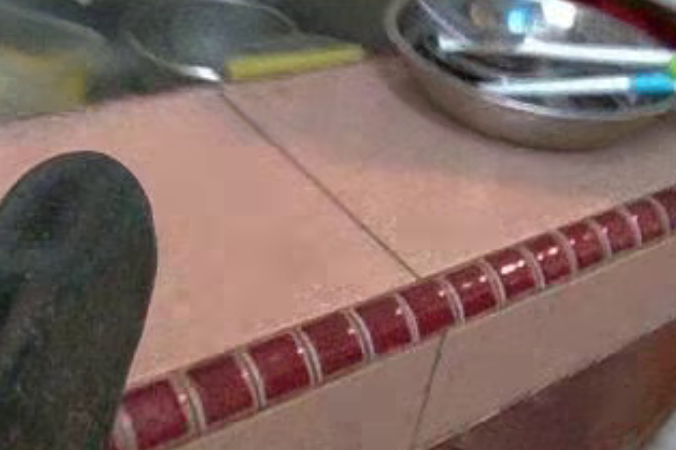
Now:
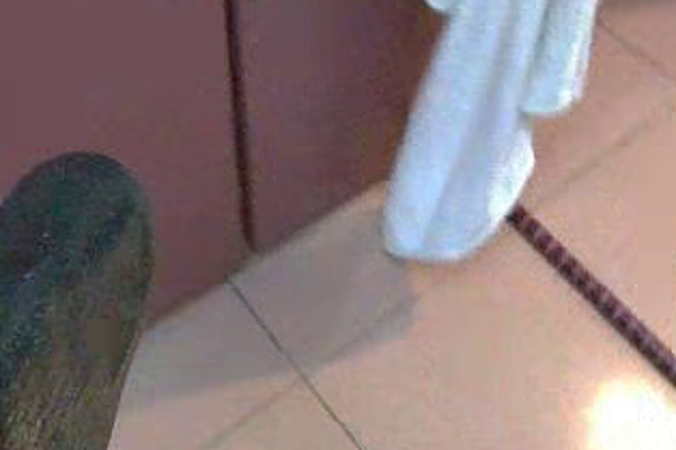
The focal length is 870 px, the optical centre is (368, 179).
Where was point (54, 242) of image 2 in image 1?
on the gripper
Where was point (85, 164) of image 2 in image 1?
on the gripper
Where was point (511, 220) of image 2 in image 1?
out of view
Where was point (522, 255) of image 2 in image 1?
out of view
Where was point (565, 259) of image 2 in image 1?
out of view
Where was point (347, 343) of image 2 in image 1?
out of view
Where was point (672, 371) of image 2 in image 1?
out of view
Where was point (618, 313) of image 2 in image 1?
out of view
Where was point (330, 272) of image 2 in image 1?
out of view
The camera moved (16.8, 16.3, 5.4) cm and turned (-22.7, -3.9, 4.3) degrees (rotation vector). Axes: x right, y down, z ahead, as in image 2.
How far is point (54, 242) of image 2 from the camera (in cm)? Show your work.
In image 1: it moves with the camera, so can't triangulate
Depth by eye ≈ 8.0 cm
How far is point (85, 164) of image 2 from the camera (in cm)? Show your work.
In image 1: it moves with the camera, so can't triangulate
Depth by eye ≈ 9.6 cm
